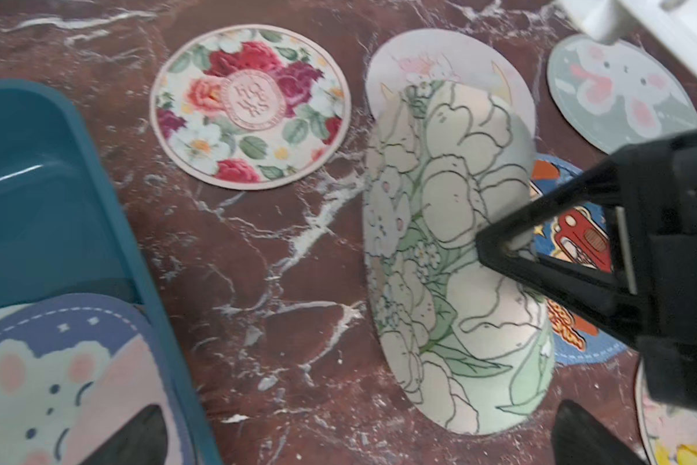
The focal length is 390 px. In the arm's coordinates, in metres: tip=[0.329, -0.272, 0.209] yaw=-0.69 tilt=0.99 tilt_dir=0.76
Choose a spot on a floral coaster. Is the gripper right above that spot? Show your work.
Floral coaster: pixel (250, 93)
Where the gripper would land: (305, 424)
Error right in the picture ≈ -0.070 m
Error up in the picture ≈ 0.256 m
Picture right, in the arm's axes = (cos(yaw), sin(yaw)) = (cos(-0.69), sin(-0.69)) = (0.771, -0.637)
Picture up, in the arm's axes = (-sin(yaw), cos(yaw)) = (0.637, 0.771)
Move = error right × picture right + error up × picture up = -0.070 × (0.771, -0.637) + 0.256 × (0.637, 0.771) = (0.109, 0.242) m
New position = tip + move = (0.329, -0.272) + (0.109, 0.242) = (0.438, -0.030) m
Distance to move = √(0.109² + 0.242²) = 0.265 m
Lined up (within 0.02 m)? 0.265 ≥ 0.02, so no
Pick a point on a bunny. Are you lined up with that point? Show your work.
Bunny: pixel (14, 421)
Where the gripper would land: (305, 424)
Error right in the picture ≈ -0.168 m
Error up in the picture ≈ 0.001 m
Picture right, in the arm's axes = (cos(yaw), sin(yaw)) = (cos(-0.69), sin(-0.69)) = (0.771, -0.637)
Picture up, in the arm's axes = (-sin(yaw), cos(yaw)) = (0.637, 0.771)
Move = error right × picture right + error up × picture up = -0.168 × (0.771, -0.637) + 0.001 × (0.637, 0.771) = (-0.129, 0.108) m
New position = tip + move = (0.329, -0.272) + (-0.129, 0.108) = (0.200, -0.164) m
Distance to move = √((-0.129)² + 0.108²) = 0.168 m
Lined up (within 0.02 m)? 0.168 ≥ 0.02, so no
